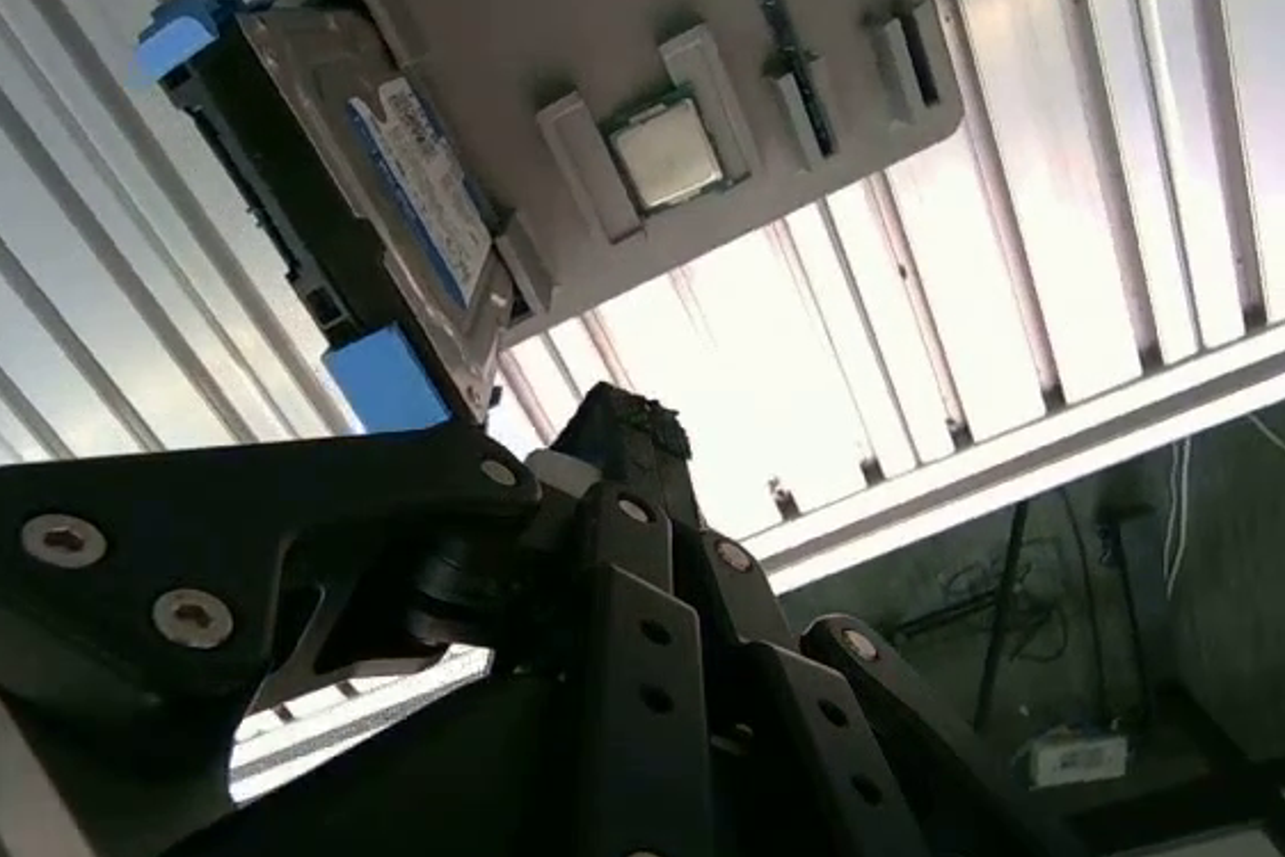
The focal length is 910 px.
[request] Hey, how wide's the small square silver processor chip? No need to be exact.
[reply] 3 cm
